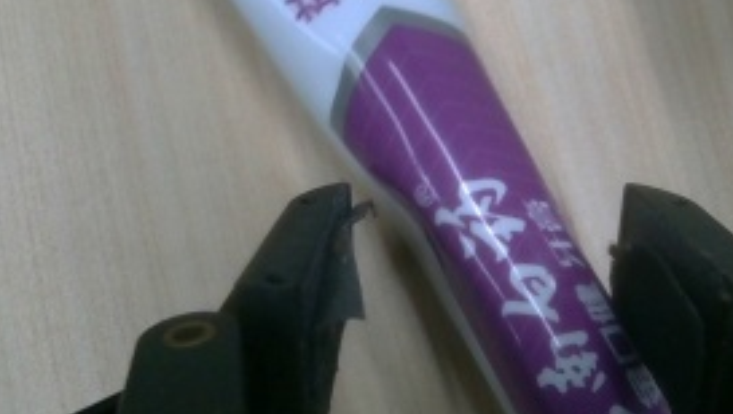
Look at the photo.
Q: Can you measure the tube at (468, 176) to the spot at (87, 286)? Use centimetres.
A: 7.9 centimetres.
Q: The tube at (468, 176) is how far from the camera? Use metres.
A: 0.092 metres.
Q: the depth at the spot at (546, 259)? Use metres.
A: 0.088 metres.
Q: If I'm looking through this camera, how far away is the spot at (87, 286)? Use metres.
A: 0.121 metres.
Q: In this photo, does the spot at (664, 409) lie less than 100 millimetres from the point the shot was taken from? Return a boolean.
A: True
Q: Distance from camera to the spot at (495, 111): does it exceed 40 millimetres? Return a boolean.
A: True
